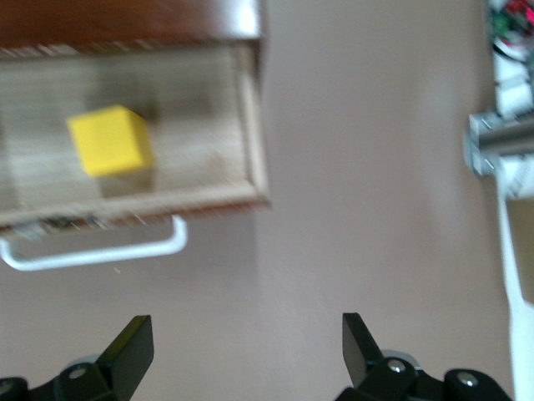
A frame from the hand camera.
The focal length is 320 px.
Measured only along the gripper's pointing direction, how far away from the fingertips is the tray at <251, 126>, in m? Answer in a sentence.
Along the gripper's pointing direction, the tray at <251, 126> lies ahead of the fingertips by 0.130 metres.
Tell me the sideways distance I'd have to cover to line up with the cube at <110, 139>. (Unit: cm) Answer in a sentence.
The side offset from the fingertips to the cube at <110, 139> works out to 12.4 centimetres left.
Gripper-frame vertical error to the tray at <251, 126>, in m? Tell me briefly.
Shift 0.111 metres up.
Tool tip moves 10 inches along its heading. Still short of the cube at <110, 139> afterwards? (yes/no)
no
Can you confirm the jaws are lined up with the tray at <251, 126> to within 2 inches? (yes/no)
no
